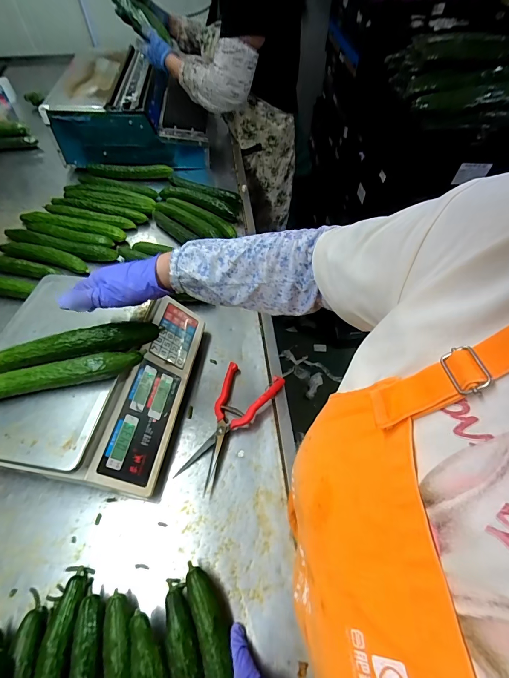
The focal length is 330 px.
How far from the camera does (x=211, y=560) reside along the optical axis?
0.461m

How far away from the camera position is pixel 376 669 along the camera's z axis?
0.175m

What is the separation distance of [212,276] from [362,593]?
0.337 m

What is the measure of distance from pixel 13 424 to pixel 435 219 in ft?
1.803

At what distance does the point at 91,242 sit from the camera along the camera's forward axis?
797 mm

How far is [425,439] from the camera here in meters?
0.198

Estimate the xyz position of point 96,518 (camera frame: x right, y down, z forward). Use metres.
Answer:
(-0.234, 0.265, 0.492)

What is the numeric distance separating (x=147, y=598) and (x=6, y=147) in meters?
1.287

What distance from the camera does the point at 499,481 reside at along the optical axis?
161 millimetres

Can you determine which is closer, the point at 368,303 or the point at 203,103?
the point at 368,303

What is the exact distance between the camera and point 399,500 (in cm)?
19.4

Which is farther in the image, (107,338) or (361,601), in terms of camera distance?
(107,338)

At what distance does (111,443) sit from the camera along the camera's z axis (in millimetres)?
473

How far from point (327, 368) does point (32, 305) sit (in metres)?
1.244

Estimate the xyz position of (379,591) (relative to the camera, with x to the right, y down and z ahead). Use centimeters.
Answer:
(7.0, 14.1, 18.5)

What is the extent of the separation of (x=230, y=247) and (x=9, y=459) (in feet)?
1.281

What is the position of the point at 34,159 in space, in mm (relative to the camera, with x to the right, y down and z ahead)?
(-718, -584, 1082)

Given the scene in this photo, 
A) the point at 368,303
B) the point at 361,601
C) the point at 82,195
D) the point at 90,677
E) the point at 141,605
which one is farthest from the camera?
the point at 82,195

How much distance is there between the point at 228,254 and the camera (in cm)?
41.5

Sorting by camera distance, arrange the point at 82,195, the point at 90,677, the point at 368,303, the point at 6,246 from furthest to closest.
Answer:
1. the point at 82,195
2. the point at 6,246
3. the point at 90,677
4. the point at 368,303

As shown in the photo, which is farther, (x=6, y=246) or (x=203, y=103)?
(x=203, y=103)

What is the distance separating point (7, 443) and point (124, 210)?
2.075 ft

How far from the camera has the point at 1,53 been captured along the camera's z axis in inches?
58.55
